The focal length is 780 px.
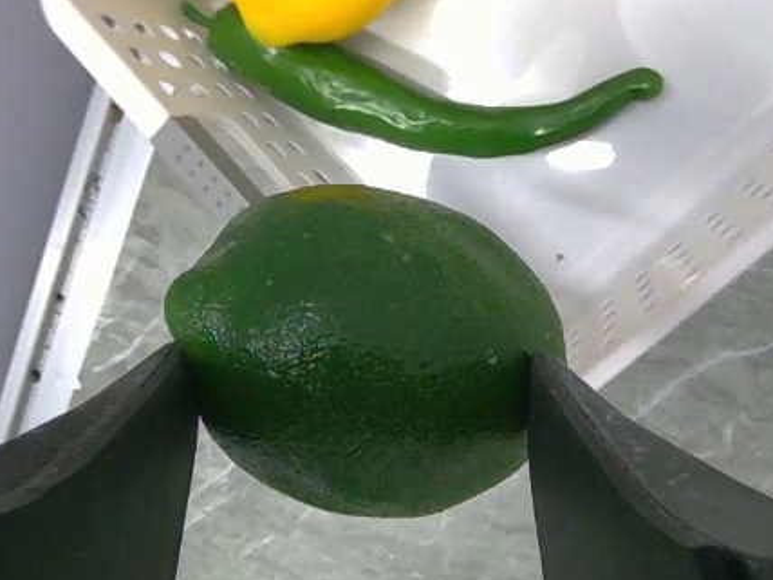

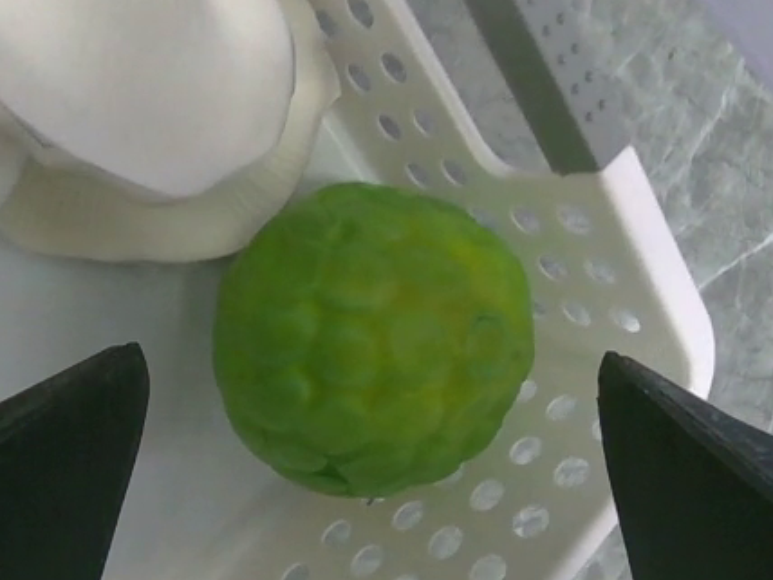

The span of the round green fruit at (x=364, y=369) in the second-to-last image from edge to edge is 7 cm.
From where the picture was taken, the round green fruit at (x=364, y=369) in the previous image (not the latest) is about 13 cm away.
